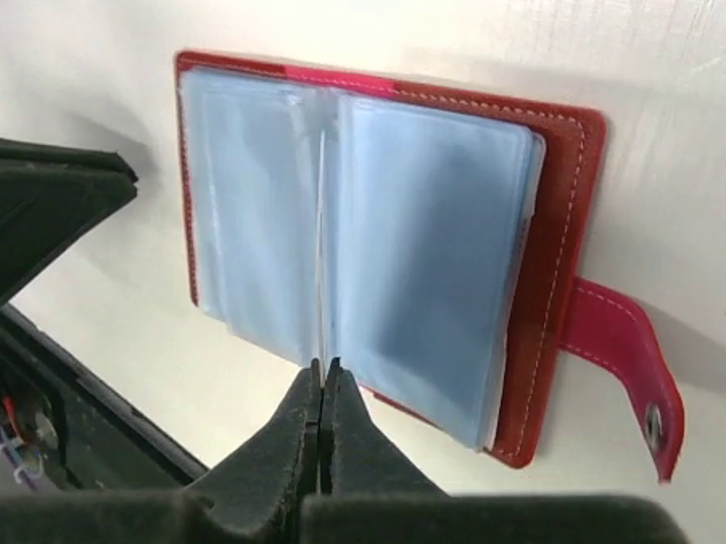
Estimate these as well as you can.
The estimated depth of the point at (443, 52) from the camera is 16.6 cm.
From the point at (443, 52) to the point at (591, 168) it is 4.9 cm.
The actual distance between the point at (475, 248) and the point at (646, 403) is close to 5.6 cm.
Of the point at (475, 248) and the point at (409, 417), the one with the larger depth is the point at (409, 417).
